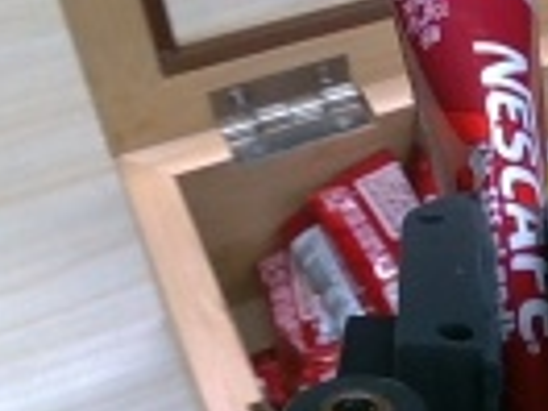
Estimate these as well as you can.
i need the depth for the red coffee stick @ (x=475, y=43)
Answer in a sentence.
Answer: The red coffee stick @ (x=475, y=43) has a depth from the camera of 10.8 centimeters.
i need the depth for the point at (x=305, y=305)
Answer in a sentence.
Answer: The point at (x=305, y=305) sits 24.1 centimeters from the camera.
How far is the point at (x=267, y=350) from where the picture was taken? Answer in a sentence.
Answer: The camera depth at the point at (x=267, y=350) is 26.3 centimeters.
Next: depth of the point at (x=163, y=105) minus depth of the point at (x=238, y=375). Answer in a sentence.
Answer: How much farther the point at (x=163, y=105) is than the point at (x=238, y=375) from the camera: 4.1 centimeters.
From where this photo was taken, how far away is the point at (x=188, y=217)? Answer in a sentence.
Answer: The camera depth at the point at (x=188, y=217) is 22.0 centimeters.
The point at (x=309, y=230) — depth? Answer in a sentence.
Answer: Measured from the camera, the point at (x=309, y=230) is 24.5 centimeters away.
